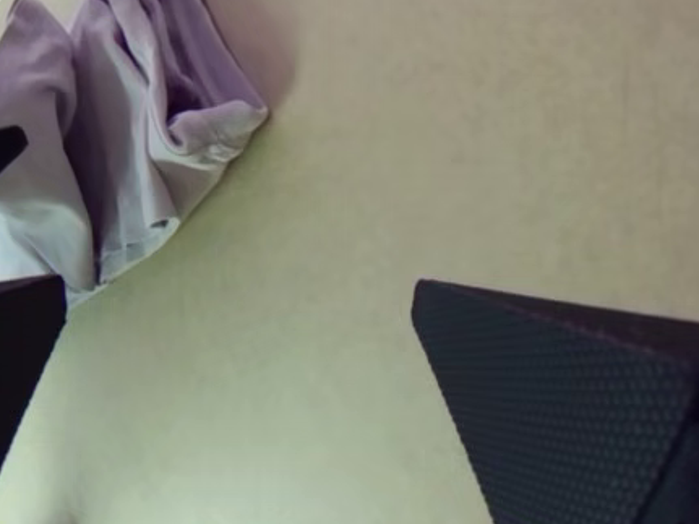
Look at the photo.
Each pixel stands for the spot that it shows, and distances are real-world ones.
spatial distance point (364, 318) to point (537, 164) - 10.4 centimeters
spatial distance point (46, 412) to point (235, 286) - 32.1 centimeters
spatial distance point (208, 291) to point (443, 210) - 15.1 centimeters
